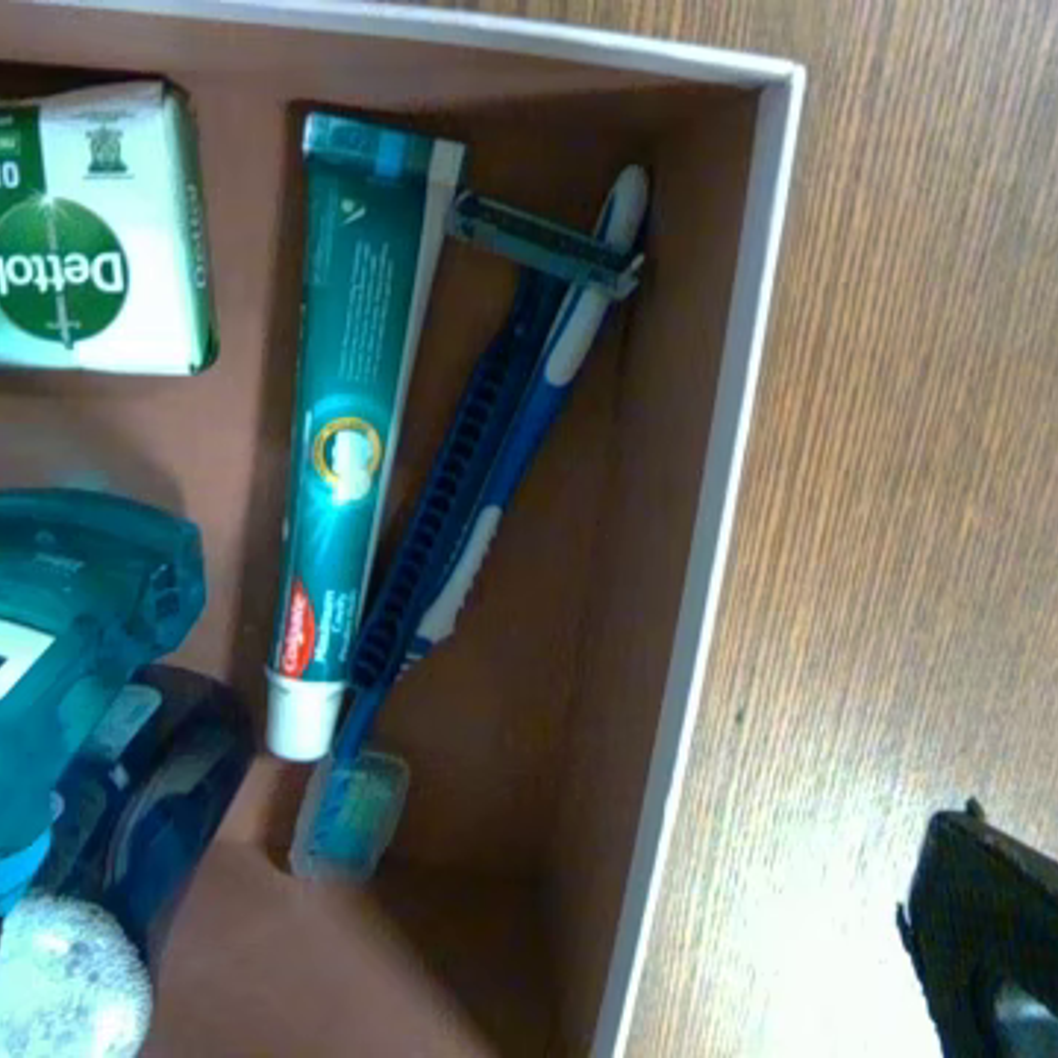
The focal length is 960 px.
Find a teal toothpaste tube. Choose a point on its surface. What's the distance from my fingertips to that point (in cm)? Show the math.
Where the fingertips would meet: pixel (449, 870), depth ≈ 9.5 cm
Teal toothpaste tube: pixel (380, 171), depth ≈ 20.1 cm
Ahead = object depth - fingertip depth = 20.1 - 9.5 = 10.6 cm
Right of the fingertips ≈ -1.6 cm
Down from the fingertips ≈ -11.0 cm
Distance = √(ahead² + right² + down²) = √(10.6² + (-1.6)² + (-11.0)²) = 15.4 cm
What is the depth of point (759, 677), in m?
0.249
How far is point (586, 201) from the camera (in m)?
0.210
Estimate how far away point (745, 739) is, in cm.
25.5
